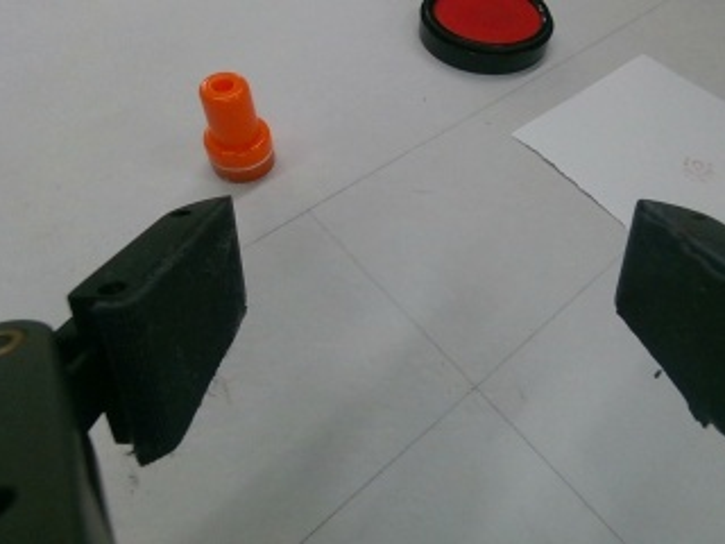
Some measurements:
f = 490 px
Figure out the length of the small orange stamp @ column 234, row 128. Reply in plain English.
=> The physical length of the small orange stamp @ column 234, row 128 comes to roughly 3.9 centimeters.
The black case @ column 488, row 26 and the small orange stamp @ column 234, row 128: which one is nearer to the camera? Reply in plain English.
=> Comparing the black case @ column 488, row 26 and the small orange stamp @ column 234, row 128, the smaller distance from the camera belongs to the small orange stamp.
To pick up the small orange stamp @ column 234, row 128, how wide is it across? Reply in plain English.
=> The width across the small orange stamp @ column 234, row 128 works out to 2.3 centimeters.
